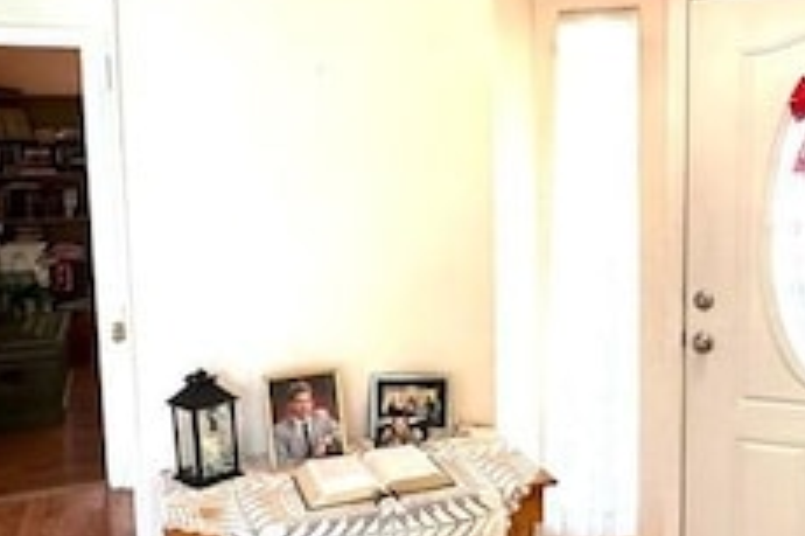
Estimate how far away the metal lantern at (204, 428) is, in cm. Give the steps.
Edges: (199, 368), (209, 486)
Actual size ≈ 30.3 cm
Size in pixels = √((209 - 199)² + (486 - 368)²) = 118 px
Focal length ≈ 890 px
Distance from the camera = focal length · actual size / size in pixels = 890 · 30.3 / 118 = 228.5 cm
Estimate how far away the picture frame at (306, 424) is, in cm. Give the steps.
Edges: (299, 373), (310, 458)
Actual size ≈ 23.7 cm
Size in pixels = √((310 - 299)² + (458 - 373)²) = 86 px
Distance from the camera = focal length · actual size / size in pixels = 890 · 23.7 / 86 = 245.3 cm
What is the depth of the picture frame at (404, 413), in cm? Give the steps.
Edges: (369, 407), (449, 407)
Actual size ≈ 22.9 cm
Size in pixels = 449 - 369 = 80 px
Distance from the camera = focal length · actual size / size in pixels = 890 · 22.9 / 80 = 254.8 cm
